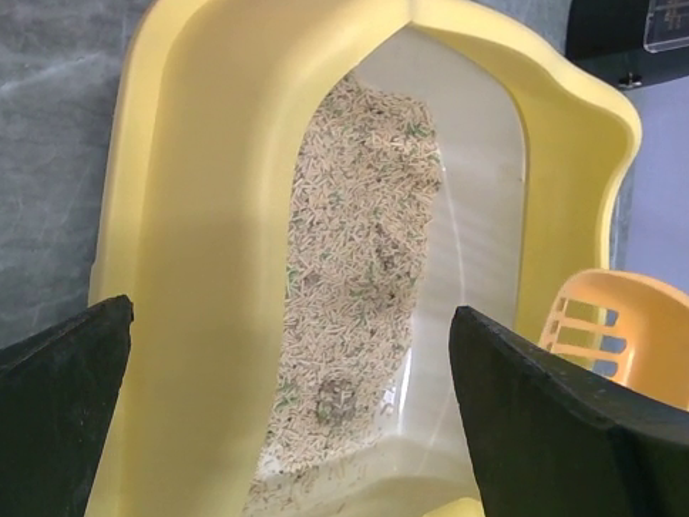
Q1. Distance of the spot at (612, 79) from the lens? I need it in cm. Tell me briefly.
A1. Approximately 57.6 cm.

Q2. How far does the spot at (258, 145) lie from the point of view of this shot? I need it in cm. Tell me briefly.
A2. It's roughly 16.7 cm from the lens.

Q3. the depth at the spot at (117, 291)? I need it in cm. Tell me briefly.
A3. Depth: 19.6 cm.

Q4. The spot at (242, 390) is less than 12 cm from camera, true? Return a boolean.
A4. False

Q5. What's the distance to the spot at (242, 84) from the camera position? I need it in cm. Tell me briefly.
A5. Approximately 17.5 cm.

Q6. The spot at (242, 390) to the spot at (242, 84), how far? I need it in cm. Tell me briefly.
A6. I'd say 9.7 cm.

